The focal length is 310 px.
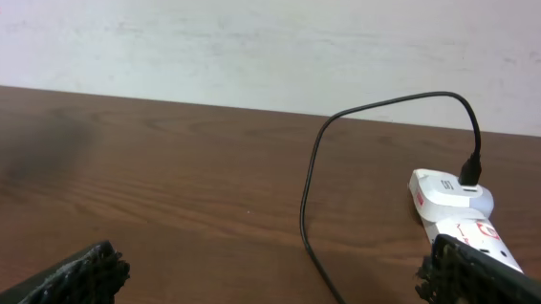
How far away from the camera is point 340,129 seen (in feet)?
1.817

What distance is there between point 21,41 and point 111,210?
1.746ft

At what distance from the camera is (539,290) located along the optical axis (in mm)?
62

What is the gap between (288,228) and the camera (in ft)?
1.115

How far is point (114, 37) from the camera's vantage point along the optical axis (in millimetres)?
605

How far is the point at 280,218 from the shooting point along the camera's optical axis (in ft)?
1.160

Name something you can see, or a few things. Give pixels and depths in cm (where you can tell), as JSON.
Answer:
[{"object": "cable", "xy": [304, 204]}, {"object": "pale wall", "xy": [270, 41], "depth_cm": 56.6}]

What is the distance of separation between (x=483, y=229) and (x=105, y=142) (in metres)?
0.523

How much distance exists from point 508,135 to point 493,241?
1.156 feet

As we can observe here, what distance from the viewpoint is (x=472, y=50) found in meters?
0.525

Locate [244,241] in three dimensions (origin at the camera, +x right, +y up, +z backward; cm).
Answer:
(-2.7, -9.3, -32.2)

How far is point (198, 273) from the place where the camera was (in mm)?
286

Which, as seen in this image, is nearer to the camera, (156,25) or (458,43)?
(458,43)

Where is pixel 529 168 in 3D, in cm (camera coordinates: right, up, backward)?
(37.5, -2.4, -45.0)

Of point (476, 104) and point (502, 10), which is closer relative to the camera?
point (502, 10)

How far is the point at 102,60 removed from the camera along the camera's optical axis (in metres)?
0.634

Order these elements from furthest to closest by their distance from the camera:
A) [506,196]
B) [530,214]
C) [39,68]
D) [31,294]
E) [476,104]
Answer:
1. [39,68]
2. [476,104]
3. [506,196]
4. [530,214]
5. [31,294]

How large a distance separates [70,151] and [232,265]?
347 mm
